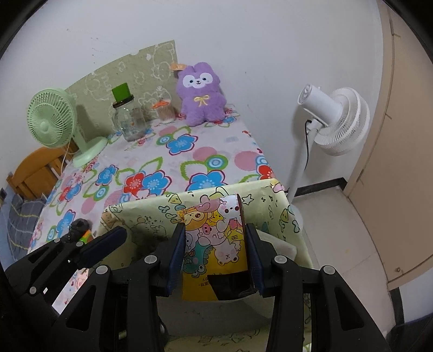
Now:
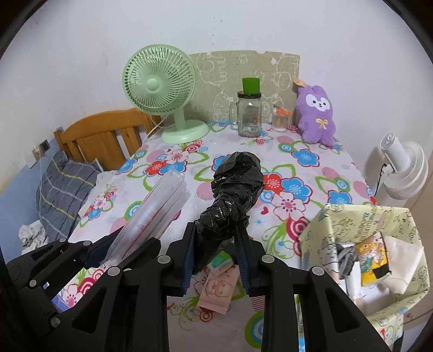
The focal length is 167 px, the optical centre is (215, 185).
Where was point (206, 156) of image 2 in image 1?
[95, 172]
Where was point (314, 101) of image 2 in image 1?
[191, 81]
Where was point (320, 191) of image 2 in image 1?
[181, 179]
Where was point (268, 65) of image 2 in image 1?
[145, 63]
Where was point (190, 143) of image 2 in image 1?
[90, 162]
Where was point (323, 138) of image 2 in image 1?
[207, 116]
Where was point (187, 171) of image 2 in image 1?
[81, 191]
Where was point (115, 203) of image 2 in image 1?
[42, 231]
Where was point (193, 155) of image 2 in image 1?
[88, 174]
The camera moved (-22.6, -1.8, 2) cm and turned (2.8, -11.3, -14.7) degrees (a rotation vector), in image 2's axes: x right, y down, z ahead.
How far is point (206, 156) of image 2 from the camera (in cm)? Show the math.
In image 1: (95, 172)
Lens distortion: too large to triangulate
Depth: about 44.0 cm
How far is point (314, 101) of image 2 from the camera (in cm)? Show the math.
In image 1: (191, 81)
Lens distortion: too large to triangulate
Depth: about 41.7 cm
